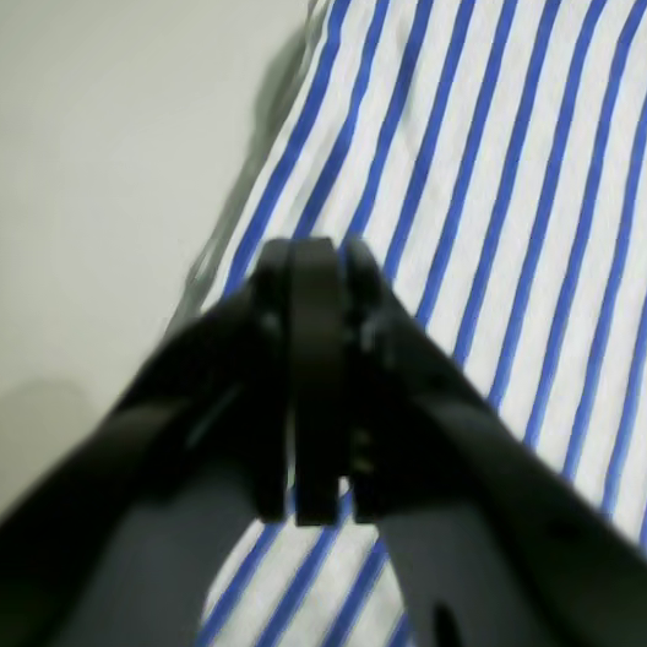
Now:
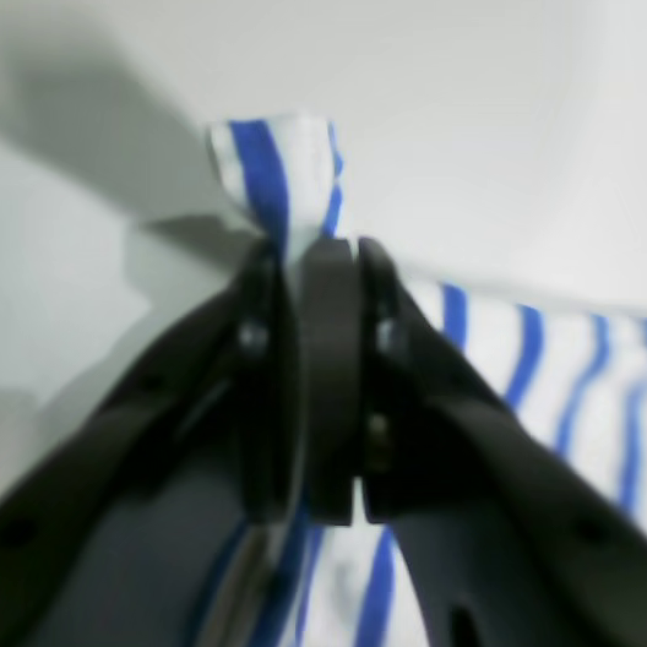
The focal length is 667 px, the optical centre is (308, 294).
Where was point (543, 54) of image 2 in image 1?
out of view
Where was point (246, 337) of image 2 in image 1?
on the gripper
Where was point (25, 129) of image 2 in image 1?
out of view
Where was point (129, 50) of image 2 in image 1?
out of view
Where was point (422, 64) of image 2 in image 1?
out of view
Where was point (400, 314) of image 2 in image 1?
on the gripper
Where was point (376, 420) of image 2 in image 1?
on the gripper
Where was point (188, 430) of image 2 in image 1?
on the gripper
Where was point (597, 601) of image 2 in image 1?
on the gripper
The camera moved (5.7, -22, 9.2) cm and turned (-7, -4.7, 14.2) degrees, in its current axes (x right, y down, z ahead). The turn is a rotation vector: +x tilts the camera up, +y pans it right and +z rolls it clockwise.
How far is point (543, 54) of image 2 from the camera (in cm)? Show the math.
In image 1: out of view, so can't triangulate
Depth ≈ 16.9 cm
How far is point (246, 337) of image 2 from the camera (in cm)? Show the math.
In image 1: it moves with the camera, so can't triangulate
Depth ≈ 9.3 cm
